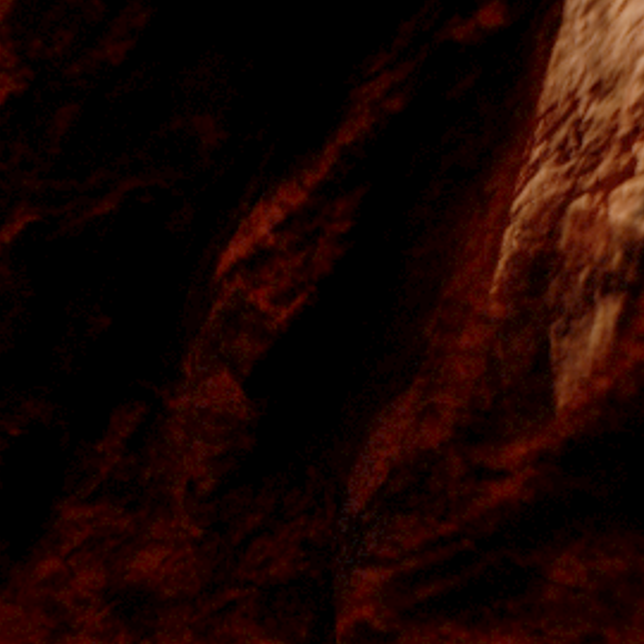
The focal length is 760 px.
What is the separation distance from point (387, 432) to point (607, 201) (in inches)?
50.4

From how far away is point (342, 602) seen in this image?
117 inches

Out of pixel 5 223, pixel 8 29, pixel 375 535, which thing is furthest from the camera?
pixel 5 223

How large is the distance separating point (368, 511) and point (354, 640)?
0.52 meters

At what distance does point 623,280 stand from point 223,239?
2.09 m

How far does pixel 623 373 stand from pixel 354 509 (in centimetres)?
136

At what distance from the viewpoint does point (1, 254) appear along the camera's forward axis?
429 cm

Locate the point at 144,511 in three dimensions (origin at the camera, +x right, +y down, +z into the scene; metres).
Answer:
(-1.19, 1.28, 4.86)

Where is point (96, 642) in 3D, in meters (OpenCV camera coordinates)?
(-1.43, 2.04, 4.46)

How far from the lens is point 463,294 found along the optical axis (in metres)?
2.90

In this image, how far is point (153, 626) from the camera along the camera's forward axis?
4309mm

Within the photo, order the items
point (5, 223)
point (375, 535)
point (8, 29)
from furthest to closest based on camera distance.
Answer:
point (5, 223)
point (8, 29)
point (375, 535)

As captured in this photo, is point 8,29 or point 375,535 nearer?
point 375,535

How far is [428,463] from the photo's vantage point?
284cm

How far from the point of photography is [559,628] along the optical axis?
248 centimetres

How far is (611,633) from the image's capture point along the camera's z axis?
2330 millimetres

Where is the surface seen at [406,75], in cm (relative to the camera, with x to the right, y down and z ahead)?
(31, -93, 324)

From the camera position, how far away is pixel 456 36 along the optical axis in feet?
10.3

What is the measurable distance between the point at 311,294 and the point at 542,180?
1.19 metres

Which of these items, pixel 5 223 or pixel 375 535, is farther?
pixel 5 223

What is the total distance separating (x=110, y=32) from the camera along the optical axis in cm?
392

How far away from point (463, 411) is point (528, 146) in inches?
36.0
